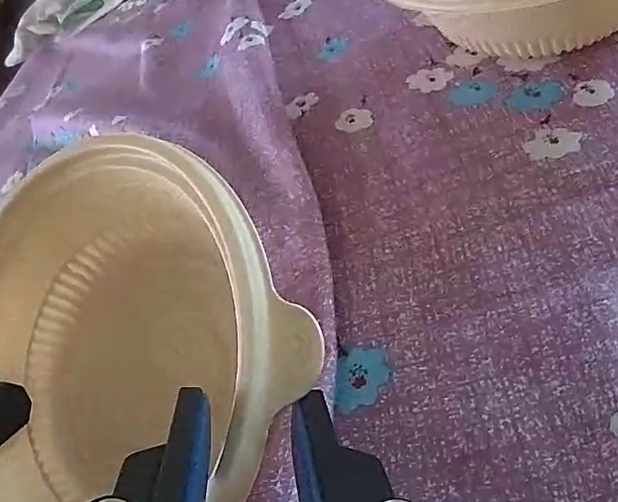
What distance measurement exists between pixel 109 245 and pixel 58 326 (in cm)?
3.8

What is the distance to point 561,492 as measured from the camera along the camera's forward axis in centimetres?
12.2

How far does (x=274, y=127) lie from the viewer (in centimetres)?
26.3

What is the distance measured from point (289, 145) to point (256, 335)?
14.3 centimetres

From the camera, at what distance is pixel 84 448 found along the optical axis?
6.98 inches

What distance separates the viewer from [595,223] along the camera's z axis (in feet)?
0.532

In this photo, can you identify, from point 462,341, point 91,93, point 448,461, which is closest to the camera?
point 448,461

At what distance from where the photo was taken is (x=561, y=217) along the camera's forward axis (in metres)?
0.170

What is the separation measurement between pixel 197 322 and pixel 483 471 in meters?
0.100

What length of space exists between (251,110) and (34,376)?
172 millimetres

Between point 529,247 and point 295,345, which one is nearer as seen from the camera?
point 295,345

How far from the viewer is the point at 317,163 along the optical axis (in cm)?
24.7

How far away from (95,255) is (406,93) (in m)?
0.153

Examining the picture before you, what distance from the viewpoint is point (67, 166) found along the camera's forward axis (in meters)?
0.179

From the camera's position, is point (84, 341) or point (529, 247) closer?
point (529, 247)

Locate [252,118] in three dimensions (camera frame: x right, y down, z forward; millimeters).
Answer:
(-29, -68, 282)

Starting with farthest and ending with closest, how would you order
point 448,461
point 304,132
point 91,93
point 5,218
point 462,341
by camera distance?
point 91,93 > point 304,132 > point 5,218 > point 462,341 > point 448,461

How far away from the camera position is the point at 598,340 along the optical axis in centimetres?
14.0

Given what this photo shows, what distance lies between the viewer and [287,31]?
34.2cm

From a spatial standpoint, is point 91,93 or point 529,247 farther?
point 91,93

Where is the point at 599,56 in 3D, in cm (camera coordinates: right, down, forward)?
(12.3, -8.0, 20.2)

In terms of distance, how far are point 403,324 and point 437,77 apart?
0.412 feet

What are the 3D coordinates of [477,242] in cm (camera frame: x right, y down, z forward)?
(5.6, -0.3, 18.2)
